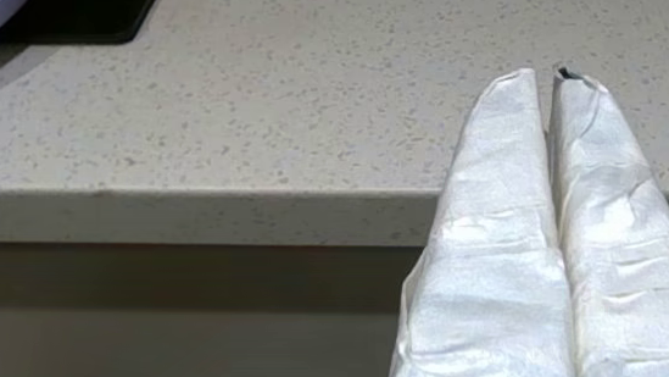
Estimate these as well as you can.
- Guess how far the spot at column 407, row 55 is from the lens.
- 40.3 centimeters
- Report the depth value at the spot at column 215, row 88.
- 40.7 centimeters
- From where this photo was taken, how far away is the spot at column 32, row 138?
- 40.3 centimeters
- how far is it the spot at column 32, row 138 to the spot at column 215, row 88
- 8.9 centimeters
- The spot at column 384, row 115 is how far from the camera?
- 37.8 centimeters
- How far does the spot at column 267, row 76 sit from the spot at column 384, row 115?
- 6.9 centimeters
